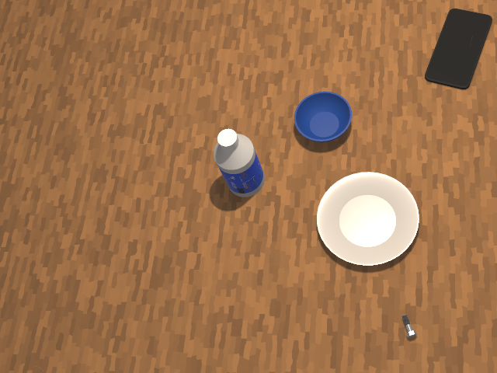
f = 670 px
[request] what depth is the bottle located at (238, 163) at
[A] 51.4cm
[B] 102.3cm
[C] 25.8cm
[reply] B
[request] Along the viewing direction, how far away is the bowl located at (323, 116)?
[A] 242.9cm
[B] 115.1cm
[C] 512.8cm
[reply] B
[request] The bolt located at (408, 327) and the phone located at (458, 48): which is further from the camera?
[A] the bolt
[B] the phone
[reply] B
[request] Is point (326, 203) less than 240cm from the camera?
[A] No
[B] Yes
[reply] B
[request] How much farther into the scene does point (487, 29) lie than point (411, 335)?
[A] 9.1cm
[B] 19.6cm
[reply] B
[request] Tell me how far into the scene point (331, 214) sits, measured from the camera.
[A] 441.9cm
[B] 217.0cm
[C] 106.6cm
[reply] C
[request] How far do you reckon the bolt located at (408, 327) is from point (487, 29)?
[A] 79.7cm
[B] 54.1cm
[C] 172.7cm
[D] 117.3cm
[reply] B
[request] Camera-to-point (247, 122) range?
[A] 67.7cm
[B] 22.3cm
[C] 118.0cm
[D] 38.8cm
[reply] C
